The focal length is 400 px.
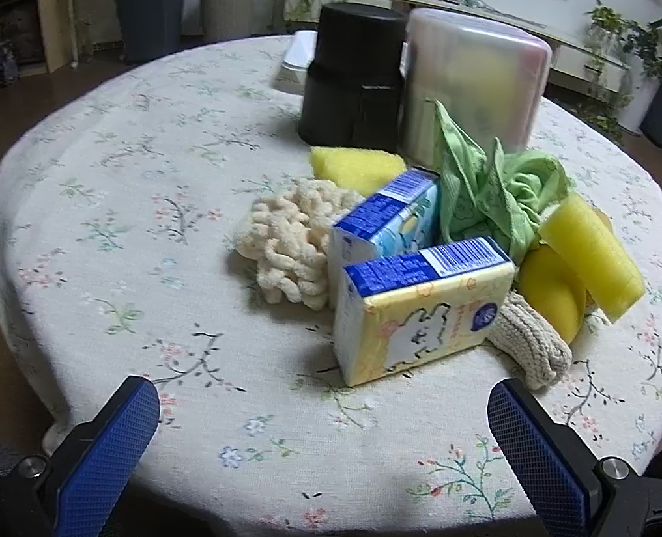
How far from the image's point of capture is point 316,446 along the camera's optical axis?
148 mm

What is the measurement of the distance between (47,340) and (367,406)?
0.529ft

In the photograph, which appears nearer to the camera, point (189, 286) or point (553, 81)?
point (189, 286)

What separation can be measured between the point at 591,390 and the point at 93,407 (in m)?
0.25

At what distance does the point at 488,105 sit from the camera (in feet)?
0.88

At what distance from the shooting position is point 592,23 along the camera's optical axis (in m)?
1.77

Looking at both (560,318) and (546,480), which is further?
(560,318)

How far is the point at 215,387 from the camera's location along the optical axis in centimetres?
16.3

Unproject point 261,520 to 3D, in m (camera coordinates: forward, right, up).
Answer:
(0.125, -0.025, -0.092)

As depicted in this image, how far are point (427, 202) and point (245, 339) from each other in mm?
107

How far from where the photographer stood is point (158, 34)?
65.44 inches

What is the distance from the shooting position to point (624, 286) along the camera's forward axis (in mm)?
155

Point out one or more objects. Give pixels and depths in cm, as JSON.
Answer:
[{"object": "cream chenille cloth", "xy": [293, 241], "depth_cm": 19.3}, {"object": "translucent lidded box", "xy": [475, 79], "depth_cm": 25.6}, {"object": "green cloth", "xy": [489, 183], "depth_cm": 18.2}, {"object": "black container", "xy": [355, 72], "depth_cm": 27.7}, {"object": "round floral table", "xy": [129, 241], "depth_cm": 22.1}]

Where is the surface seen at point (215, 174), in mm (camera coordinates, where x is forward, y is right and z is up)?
(279, -83, 68)

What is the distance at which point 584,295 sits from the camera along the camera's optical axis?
175 mm

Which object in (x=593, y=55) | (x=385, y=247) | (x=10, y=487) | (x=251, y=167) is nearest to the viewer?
(x=10, y=487)

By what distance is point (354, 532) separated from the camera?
0.406 feet

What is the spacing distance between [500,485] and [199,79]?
47.4 centimetres
